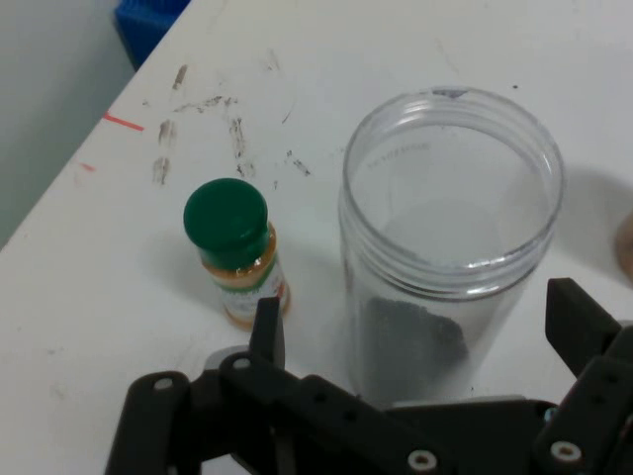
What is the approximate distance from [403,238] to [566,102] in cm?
28.6

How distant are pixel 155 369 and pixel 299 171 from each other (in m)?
0.150

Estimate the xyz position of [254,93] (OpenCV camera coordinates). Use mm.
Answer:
(-44, -101, 422)

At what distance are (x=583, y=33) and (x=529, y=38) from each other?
0.038 metres

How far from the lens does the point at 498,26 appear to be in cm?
43.7

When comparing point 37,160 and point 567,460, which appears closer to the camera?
point 567,460

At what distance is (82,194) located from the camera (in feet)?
1.278

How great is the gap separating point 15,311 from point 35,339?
0.024m

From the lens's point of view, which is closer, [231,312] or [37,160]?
[231,312]

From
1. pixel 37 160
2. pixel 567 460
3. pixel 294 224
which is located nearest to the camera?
pixel 567 460

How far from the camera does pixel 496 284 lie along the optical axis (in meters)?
0.169

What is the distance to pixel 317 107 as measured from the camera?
413 millimetres

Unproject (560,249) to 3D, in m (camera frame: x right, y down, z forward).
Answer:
(0.141, 0.008, 0.350)

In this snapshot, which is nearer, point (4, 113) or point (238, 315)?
point (238, 315)

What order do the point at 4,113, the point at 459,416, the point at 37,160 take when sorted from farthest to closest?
the point at 37,160, the point at 4,113, the point at 459,416

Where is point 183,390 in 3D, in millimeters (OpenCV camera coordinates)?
(-28, 32, 125)

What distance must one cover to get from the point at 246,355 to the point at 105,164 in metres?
0.299

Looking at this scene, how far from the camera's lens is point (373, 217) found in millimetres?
171

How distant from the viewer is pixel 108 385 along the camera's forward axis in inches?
12.89

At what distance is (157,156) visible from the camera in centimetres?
40.1

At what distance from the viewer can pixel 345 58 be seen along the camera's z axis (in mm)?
432

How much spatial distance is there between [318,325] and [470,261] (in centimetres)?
18.4

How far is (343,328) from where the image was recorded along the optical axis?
0.335m
